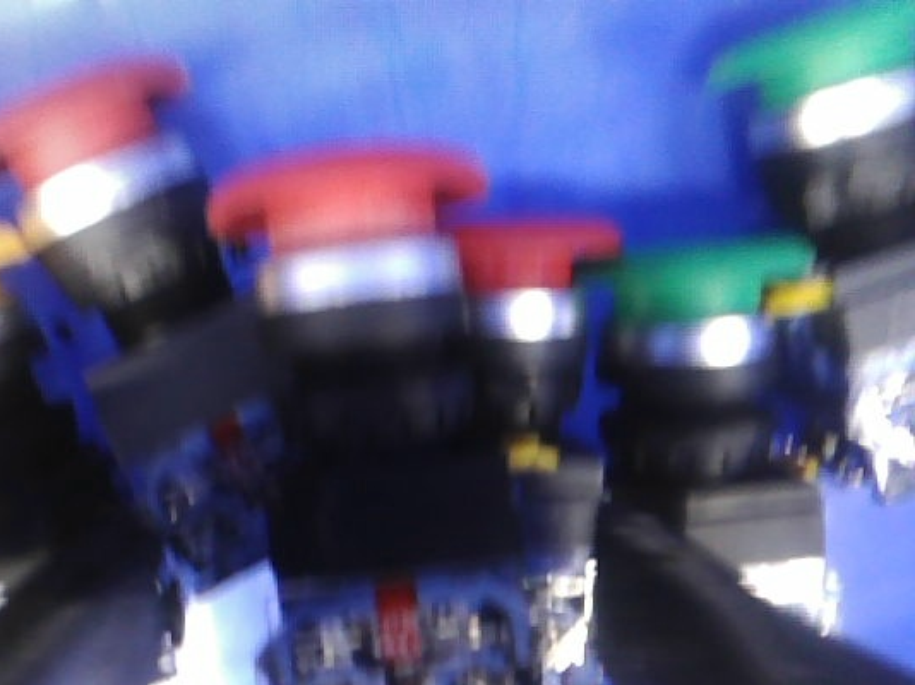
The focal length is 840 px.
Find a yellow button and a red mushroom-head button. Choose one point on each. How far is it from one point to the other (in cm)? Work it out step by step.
Yellow button: at (790, 298), depth: about 14.0 cm
Red mushroom-head button: at (525, 252), depth: about 12.7 cm
Difference across the image: about 4.6 cm
Depth difference = 14.0 - 12.7 = 1.3 cm
Total distance = sqrt(difference across the image^2 + depth difference^2) = sqrt(4.6^2 + 1.3^2) = 4.8 cm
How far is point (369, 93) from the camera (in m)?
0.152
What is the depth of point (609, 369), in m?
0.142
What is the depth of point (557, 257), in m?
0.128
